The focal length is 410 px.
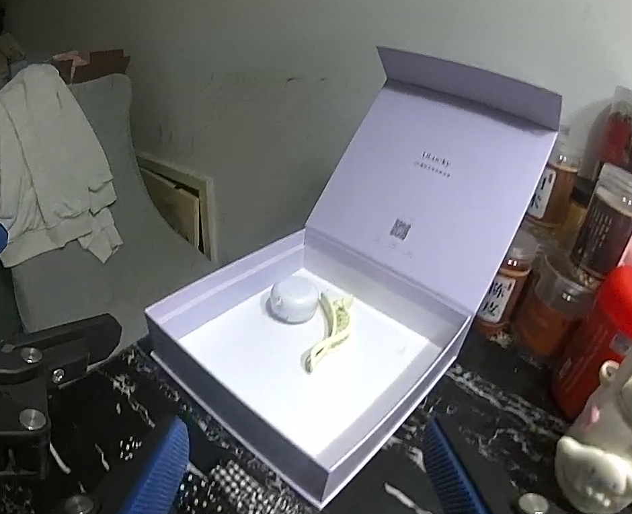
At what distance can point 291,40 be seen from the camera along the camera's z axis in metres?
0.687

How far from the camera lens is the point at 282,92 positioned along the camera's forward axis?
0.751 meters

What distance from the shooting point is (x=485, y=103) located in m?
0.427

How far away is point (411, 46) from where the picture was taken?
1.831 feet

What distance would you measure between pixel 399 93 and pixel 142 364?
431 mm

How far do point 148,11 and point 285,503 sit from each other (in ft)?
3.736

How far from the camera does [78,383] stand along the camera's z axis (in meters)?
0.342

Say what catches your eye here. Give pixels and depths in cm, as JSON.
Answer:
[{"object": "open white gift box", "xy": [234, 417], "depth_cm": 30.7}, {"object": "yellow hair clip", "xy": [331, 333], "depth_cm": 40.9}, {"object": "round white case", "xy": [294, 302], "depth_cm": 41.7}, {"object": "red canister", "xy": [616, 336], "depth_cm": 29.2}]

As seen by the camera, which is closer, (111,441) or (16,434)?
(16,434)

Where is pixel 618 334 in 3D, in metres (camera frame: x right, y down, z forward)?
(0.270, 0.059, 0.290)

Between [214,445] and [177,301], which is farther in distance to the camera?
[177,301]

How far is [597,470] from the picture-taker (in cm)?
21.9

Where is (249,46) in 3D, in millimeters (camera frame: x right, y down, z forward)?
(-128, -428, 749)

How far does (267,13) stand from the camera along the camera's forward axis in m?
0.692

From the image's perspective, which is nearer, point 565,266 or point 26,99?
point 565,266

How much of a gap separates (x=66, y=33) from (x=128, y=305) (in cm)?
122.1

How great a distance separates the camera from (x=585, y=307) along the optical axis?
0.362m

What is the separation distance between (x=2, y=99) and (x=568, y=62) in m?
1.040
